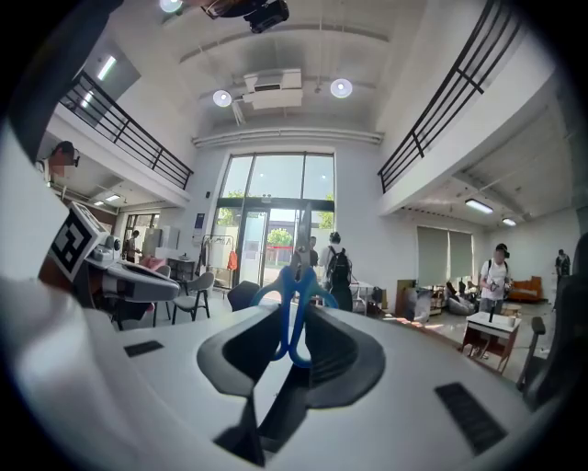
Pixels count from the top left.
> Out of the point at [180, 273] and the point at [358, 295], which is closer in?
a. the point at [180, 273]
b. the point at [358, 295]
b
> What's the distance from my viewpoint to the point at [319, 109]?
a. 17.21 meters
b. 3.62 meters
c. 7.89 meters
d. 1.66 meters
b
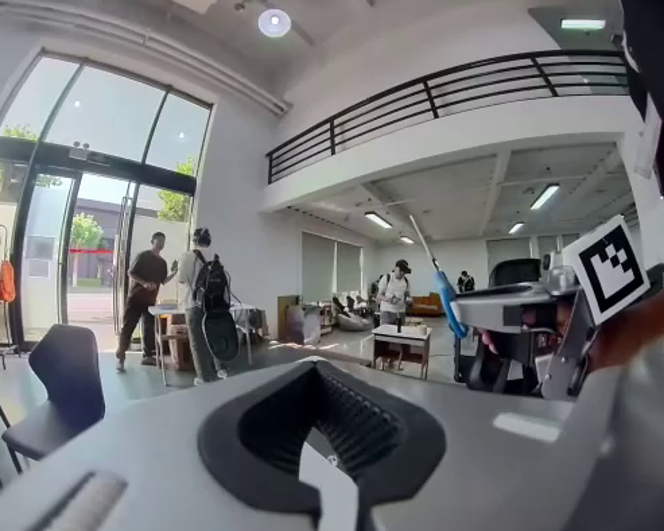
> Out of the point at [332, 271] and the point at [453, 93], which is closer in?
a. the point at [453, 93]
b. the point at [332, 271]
a
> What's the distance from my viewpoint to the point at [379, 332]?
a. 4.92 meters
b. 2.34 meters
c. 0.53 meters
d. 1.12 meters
b
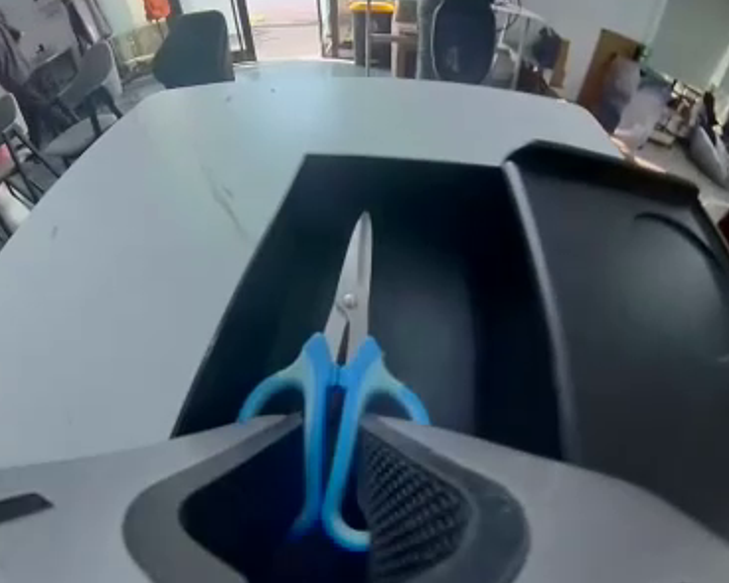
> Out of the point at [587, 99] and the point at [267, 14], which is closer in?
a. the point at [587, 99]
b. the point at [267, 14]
b
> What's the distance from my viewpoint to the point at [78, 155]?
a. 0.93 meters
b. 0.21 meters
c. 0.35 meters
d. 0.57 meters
a
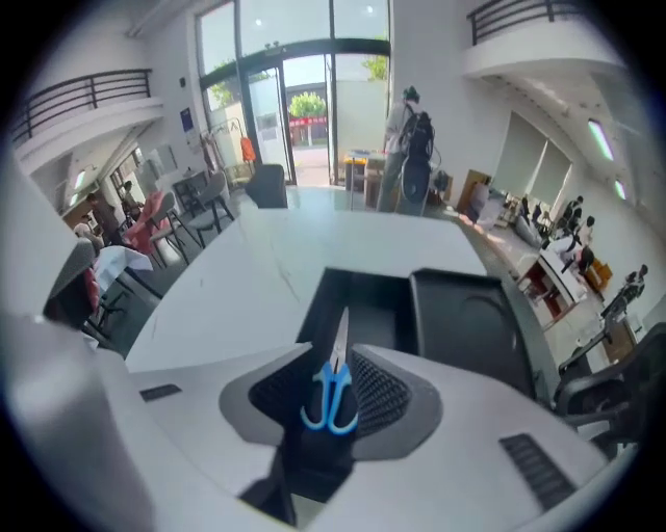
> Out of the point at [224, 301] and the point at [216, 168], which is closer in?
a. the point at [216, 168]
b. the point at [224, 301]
b
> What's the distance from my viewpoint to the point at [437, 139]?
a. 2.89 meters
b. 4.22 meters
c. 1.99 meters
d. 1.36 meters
c
